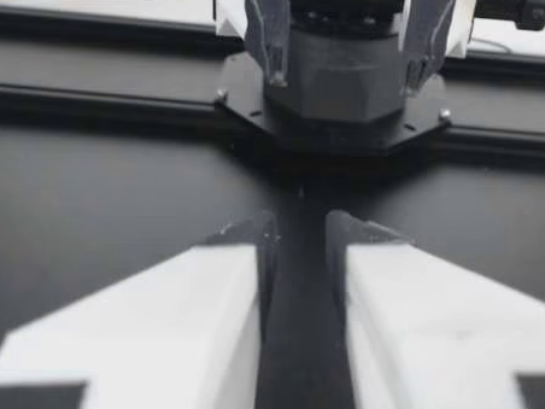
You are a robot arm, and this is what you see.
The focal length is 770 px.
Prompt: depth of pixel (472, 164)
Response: 61.3 centimeters

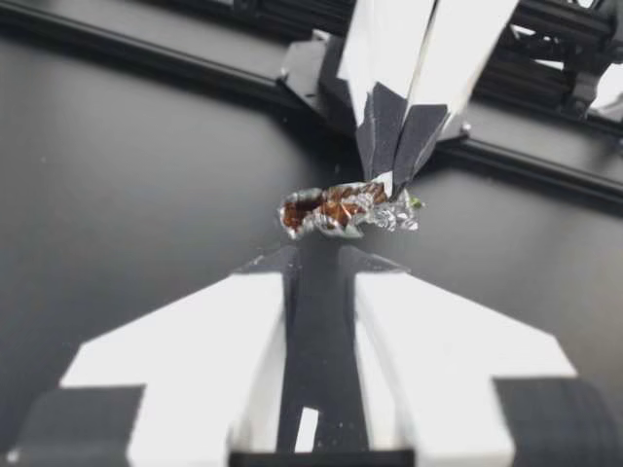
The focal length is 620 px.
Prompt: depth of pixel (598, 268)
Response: 52.5 centimeters

